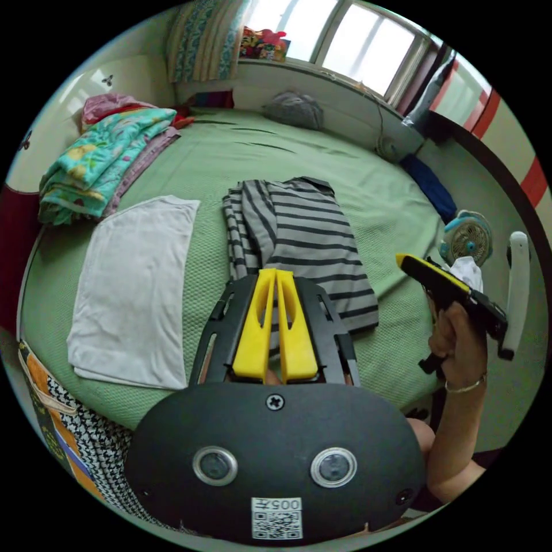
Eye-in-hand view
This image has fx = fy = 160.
- camera distance: the point at (257, 211) less than the bed located at (356, 172)? (yes/no)
= yes
- how far away is the bed located at (356, 172) from the point at (399, 290)
In meters, please.
= 0.640
- Is the point at (215, 177) farther from the camera than the point at (319, 175), or is it the other way around?
= point at (319, 175)
- Does the point at (383, 242) sit beyond the 1 m mark from the camera? (yes/no)
= no
- Are the camera and the point at (399, 290) separated by more than 0.9 m? (yes/no)
= no
- Distance from camera: which is greater, the point at (238, 255) or the point at (319, 198)?
= point at (319, 198)
- Q: distance between the point at (215, 177) and the point at (319, 175)? In meters, please.
= 0.378
